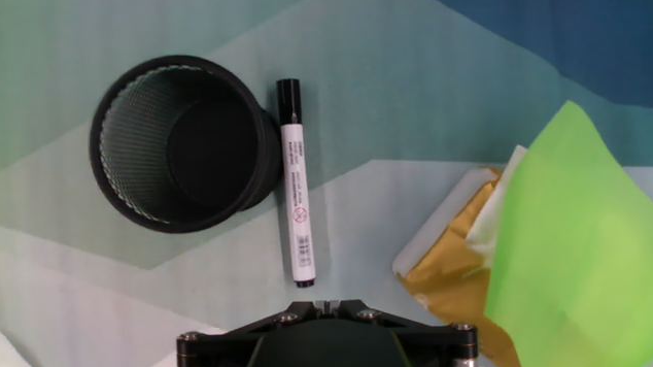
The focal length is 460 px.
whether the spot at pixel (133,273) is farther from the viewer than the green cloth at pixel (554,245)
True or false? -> true
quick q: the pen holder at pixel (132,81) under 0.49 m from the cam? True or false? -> true
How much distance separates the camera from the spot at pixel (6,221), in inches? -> 13.3 in
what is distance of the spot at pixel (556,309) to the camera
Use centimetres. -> 26.0 cm
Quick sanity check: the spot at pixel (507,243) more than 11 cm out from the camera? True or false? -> true
